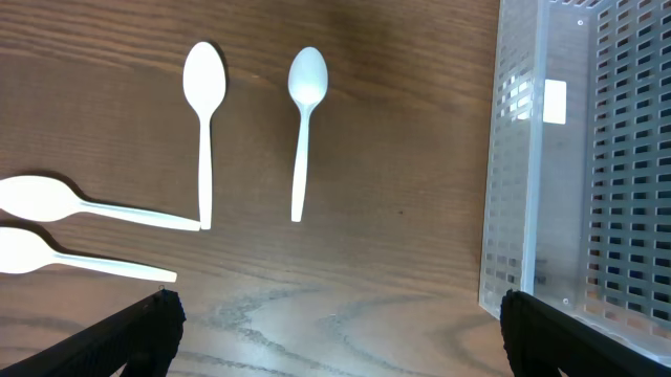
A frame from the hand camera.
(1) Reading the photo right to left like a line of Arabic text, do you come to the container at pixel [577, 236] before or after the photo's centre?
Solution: before
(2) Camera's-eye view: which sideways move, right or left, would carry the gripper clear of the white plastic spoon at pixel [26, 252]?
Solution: right
